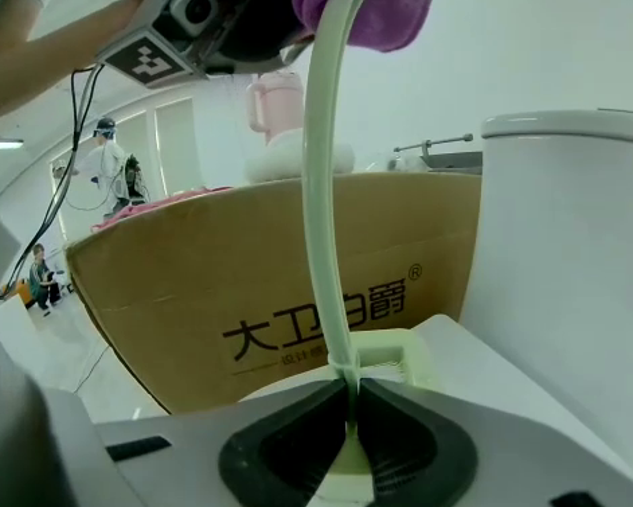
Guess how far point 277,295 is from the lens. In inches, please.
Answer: 12.5
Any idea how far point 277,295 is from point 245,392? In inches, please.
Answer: 8.7
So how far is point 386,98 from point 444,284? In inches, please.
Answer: 30.1
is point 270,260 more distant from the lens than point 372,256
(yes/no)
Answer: No.
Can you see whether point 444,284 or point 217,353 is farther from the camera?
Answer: point 444,284
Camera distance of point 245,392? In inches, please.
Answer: 13.5
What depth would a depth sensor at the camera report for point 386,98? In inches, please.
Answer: 27.8
